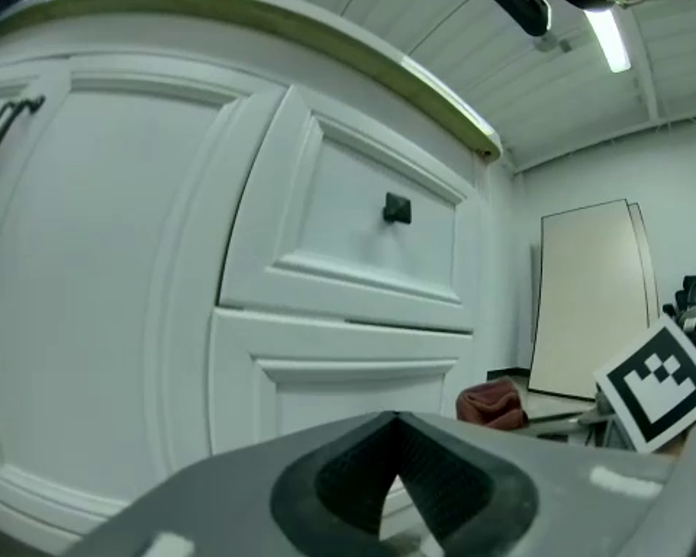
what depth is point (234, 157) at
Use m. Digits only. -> 0.172
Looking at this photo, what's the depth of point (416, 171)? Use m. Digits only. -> 0.249
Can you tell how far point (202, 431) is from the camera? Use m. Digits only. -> 0.131
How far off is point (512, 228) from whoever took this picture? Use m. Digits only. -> 2.137
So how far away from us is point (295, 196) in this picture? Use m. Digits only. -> 0.189
